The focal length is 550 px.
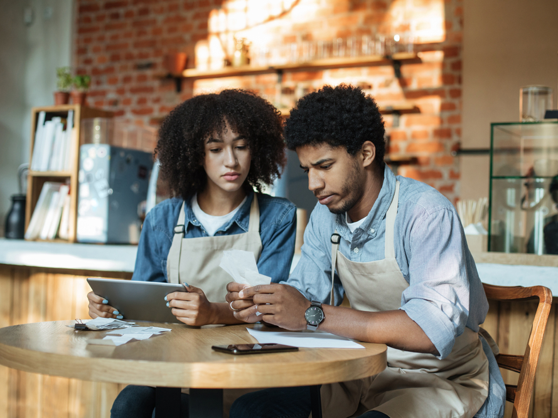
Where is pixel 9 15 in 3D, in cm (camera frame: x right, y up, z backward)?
(-205, 148, -421)

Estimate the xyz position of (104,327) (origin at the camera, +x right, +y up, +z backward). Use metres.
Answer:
(-0.39, -0.26, -1.22)

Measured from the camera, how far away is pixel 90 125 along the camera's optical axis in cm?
249

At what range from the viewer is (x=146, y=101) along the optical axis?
4622 millimetres

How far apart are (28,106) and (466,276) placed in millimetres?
4043

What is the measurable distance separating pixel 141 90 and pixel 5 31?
3.53ft

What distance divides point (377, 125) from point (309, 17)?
3.08m

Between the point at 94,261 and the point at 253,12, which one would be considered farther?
the point at 253,12

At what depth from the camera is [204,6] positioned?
447 cm

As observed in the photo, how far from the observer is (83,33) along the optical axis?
15.7ft

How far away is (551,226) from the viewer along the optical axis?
67.0 inches

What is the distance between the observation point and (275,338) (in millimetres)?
1123

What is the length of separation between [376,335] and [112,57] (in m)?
4.31

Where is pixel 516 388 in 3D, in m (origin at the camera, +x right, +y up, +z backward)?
(0.57, -0.43, -1.30)

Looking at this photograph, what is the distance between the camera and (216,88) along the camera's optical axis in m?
4.42

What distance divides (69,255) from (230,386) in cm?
162

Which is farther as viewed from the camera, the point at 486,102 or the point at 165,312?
the point at 486,102

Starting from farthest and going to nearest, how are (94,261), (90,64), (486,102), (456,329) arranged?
(90,64) → (486,102) → (94,261) → (456,329)

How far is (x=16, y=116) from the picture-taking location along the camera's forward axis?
4.23m

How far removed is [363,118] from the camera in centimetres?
131

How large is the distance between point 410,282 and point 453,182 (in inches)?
108

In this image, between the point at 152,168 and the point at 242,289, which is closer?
the point at 242,289

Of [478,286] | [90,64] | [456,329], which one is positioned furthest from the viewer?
[90,64]
